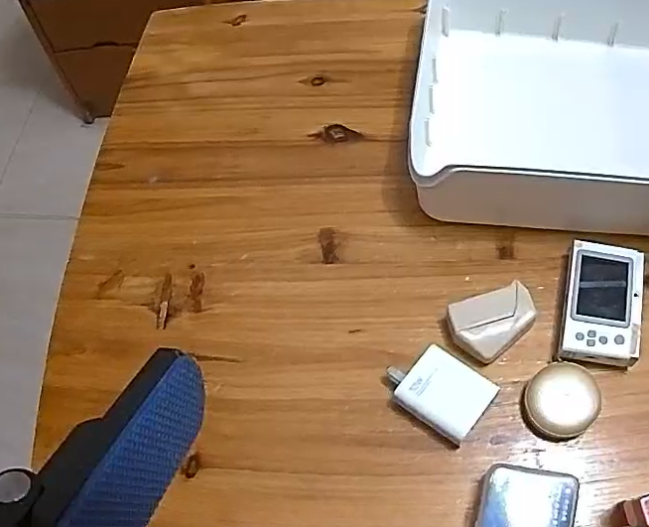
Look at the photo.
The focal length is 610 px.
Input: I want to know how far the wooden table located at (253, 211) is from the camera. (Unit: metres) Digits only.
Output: 0.487
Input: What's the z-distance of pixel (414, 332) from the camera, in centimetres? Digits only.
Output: 42.2
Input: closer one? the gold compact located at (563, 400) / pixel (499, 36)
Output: gold compact located at (563, 400)
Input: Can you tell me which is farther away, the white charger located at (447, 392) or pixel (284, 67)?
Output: pixel (284, 67)
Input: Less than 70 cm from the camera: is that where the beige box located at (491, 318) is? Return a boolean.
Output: true
